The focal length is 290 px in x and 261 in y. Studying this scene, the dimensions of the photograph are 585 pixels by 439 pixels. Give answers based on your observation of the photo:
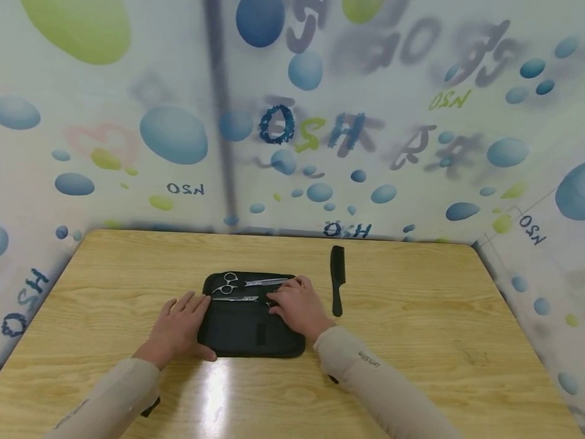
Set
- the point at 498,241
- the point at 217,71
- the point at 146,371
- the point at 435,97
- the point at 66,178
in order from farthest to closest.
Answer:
the point at 498,241, the point at 66,178, the point at 435,97, the point at 217,71, the point at 146,371

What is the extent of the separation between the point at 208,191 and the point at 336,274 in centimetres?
36.1

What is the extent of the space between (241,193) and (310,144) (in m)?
0.201

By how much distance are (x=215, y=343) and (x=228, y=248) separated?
243 millimetres

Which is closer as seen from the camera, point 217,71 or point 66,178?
point 217,71

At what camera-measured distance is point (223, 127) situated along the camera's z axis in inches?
19.73

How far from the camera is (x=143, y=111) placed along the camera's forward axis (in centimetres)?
47.6

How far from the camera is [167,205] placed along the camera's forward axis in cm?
66.1

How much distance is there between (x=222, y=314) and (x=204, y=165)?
0.330 m

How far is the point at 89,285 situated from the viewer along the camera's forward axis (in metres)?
0.597

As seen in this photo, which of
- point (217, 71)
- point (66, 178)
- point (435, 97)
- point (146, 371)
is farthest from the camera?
point (66, 178)

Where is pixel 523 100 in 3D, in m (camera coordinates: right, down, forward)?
(0.375, -0.215, 0.480)

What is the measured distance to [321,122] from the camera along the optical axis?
1.691 feet

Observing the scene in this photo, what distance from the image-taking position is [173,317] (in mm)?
499

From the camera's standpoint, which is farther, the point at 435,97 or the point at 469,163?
the point at 469,163

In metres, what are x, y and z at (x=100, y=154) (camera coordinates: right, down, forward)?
(-0.365, -0.138, 0.540)

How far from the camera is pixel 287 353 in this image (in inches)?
21.53

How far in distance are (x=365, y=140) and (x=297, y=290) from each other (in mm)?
342

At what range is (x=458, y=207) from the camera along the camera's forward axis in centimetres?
64.5

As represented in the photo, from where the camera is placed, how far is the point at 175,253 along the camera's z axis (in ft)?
2.196

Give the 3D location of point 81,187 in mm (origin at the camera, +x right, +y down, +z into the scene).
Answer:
(-433, -72, 582)

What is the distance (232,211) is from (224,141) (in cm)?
20.7
